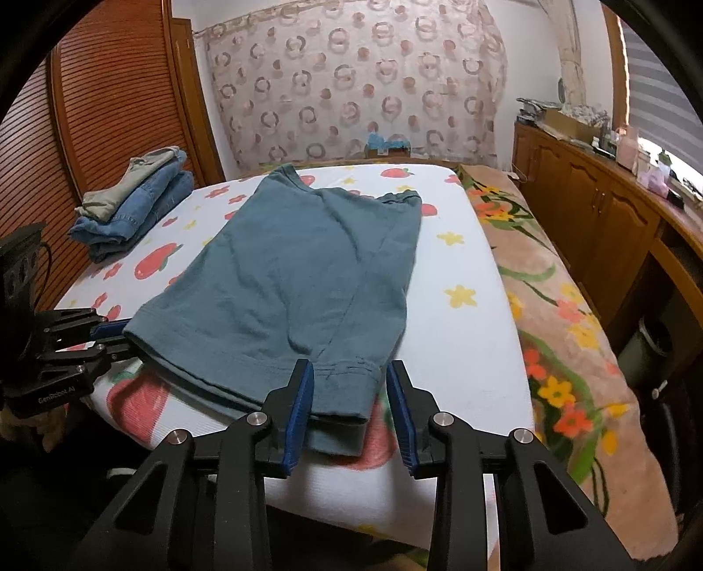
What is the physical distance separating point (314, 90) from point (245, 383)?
207.2 cm

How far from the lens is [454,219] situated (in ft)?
0.90

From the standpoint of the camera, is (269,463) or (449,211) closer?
(269,463)

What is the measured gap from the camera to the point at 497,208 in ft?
2.63

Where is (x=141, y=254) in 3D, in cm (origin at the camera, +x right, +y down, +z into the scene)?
(-29.2, -7.4, 31.6)

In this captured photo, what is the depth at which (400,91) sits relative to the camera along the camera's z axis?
143.8 centimetres

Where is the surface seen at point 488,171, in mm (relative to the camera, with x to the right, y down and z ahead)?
(693, -652, 1109)

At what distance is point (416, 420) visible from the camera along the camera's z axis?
0.260 feet

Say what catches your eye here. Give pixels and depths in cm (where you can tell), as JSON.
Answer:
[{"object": "ring-patterned curtain", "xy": [352, 92]}, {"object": "white sheet", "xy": [453, 316], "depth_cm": 17.9}, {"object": "floral blanket", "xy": [567, 334], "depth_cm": 41.3}]

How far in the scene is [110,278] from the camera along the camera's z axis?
288mm

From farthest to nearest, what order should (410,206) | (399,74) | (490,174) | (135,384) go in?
(399,74) > (490,174) > (410,206) > (135,384)

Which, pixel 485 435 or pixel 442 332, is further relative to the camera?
pixel 442 332

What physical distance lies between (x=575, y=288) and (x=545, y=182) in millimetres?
1161

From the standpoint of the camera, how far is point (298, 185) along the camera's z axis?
0.32m

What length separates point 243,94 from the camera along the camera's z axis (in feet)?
5.07

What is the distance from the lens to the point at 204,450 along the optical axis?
0.218ft

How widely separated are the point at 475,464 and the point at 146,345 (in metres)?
0.18

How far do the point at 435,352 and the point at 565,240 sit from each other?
4.968 ft
